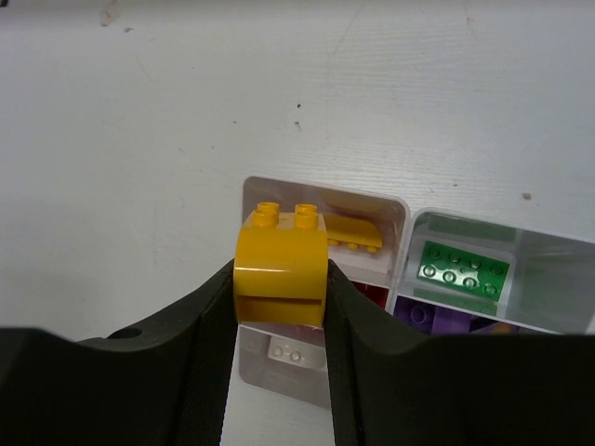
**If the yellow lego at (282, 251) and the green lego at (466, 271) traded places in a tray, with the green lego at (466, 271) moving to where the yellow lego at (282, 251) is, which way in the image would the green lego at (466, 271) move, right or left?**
Left

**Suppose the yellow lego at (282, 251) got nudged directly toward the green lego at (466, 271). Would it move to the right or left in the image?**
Right

